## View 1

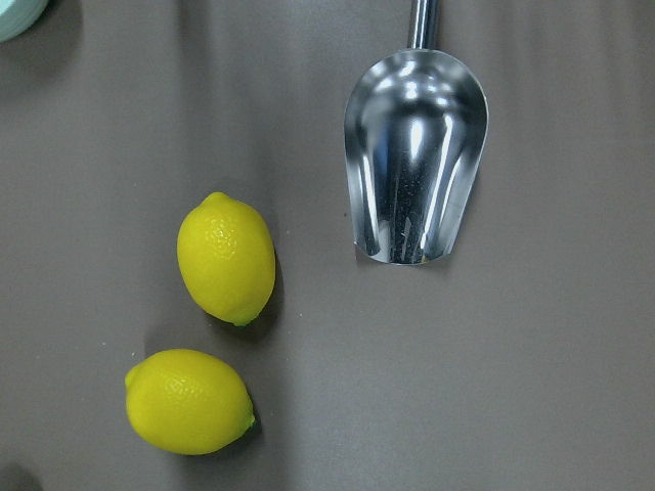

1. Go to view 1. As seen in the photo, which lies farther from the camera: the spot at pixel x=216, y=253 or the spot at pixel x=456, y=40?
the spot at pixel x=456, y=40
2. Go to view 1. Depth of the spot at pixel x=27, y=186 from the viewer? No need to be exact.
0.38 m
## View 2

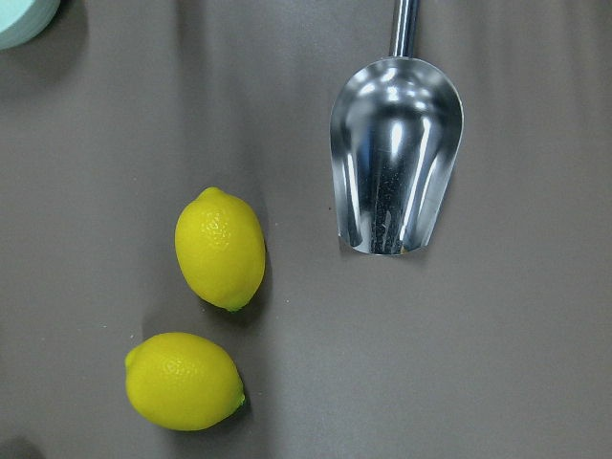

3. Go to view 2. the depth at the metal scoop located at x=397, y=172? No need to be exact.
0.33 m
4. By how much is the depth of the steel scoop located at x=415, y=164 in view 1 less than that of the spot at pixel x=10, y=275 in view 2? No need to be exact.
0.05 m
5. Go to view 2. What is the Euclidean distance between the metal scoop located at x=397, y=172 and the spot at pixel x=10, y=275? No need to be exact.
0.34 m
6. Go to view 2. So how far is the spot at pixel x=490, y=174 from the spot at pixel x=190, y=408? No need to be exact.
0.29 m
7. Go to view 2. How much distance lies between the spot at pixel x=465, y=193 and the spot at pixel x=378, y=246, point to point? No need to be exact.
0.08 m
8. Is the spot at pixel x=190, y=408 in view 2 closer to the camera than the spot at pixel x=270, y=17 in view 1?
yes
